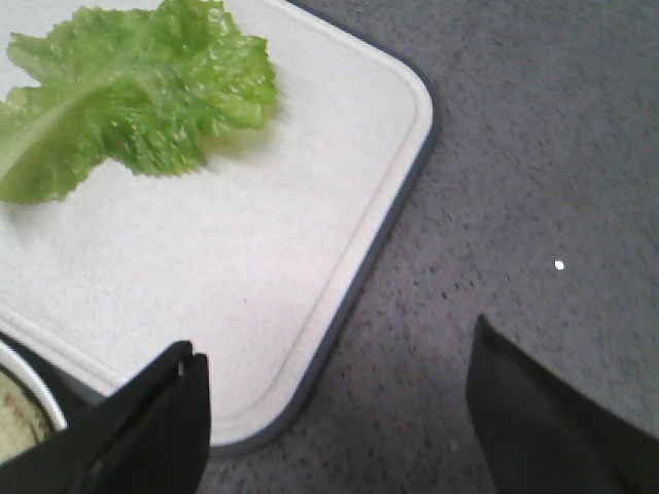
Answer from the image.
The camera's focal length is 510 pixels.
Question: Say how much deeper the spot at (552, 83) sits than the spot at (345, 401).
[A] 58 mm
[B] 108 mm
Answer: B

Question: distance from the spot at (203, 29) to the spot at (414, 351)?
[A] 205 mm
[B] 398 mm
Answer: A

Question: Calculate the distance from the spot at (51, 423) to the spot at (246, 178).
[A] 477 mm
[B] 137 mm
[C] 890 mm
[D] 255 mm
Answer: B

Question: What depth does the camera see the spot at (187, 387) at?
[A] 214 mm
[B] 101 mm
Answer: B

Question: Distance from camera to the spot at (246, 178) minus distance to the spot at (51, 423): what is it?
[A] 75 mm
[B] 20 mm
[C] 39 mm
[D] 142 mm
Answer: A

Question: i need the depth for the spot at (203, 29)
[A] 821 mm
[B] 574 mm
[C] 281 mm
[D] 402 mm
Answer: C

